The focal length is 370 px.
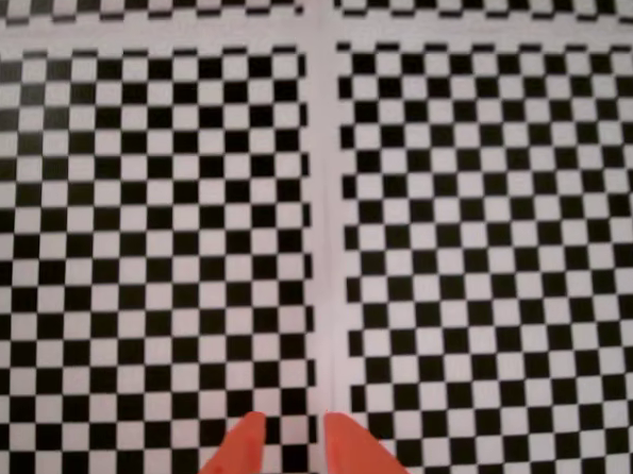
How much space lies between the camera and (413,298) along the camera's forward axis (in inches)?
4.07

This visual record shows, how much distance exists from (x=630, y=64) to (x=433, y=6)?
0.064m

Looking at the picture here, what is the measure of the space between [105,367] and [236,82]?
85 mm

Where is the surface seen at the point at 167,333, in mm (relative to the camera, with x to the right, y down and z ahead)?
(-40, 26, 98)

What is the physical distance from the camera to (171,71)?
0.103 meters

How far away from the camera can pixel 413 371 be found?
0.333 feet

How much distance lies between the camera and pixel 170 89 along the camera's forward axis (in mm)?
103

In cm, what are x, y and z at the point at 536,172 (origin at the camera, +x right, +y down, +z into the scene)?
(6.4, -1.9, 11.0)

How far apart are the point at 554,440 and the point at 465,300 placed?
0.151ft

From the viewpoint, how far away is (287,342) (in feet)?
0.328

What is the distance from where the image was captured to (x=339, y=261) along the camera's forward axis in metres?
0.102

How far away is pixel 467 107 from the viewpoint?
109 mm

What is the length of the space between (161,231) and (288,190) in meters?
0.037

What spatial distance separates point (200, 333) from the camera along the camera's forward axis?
0.098m

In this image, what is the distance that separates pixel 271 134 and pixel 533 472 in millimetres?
119

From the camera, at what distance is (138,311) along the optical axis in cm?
9.8

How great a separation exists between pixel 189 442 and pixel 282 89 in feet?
0.326

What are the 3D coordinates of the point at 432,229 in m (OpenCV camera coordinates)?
(0.033, -0.002, 0.106)
